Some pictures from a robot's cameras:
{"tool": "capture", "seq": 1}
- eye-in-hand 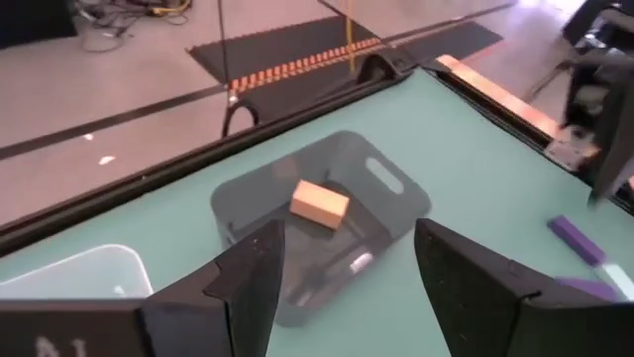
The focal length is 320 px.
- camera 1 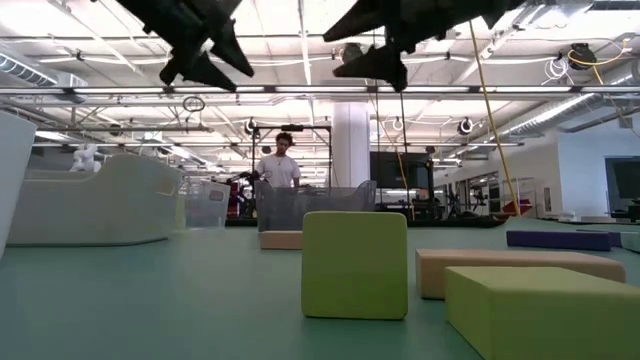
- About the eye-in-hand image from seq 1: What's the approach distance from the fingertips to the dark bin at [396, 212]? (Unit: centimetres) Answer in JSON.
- {"value_cm": 25.4}
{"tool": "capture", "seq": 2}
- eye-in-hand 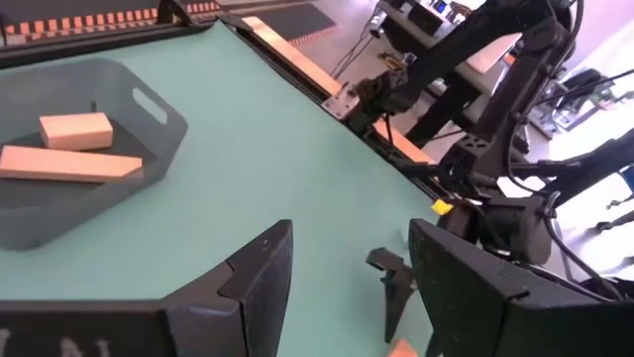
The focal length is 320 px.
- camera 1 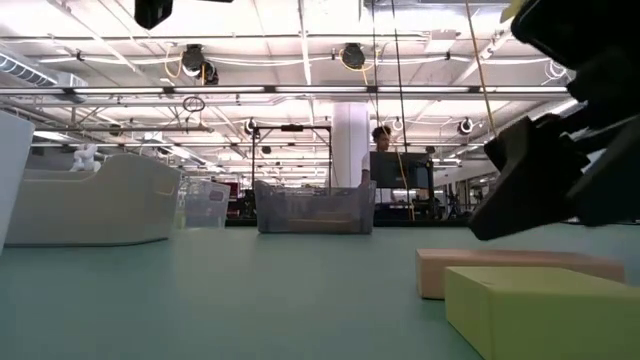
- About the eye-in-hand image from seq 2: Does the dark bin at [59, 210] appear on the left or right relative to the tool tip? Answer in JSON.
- {"value": "left"}
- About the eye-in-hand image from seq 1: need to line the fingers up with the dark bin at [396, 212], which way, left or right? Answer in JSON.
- {"value": "right"}
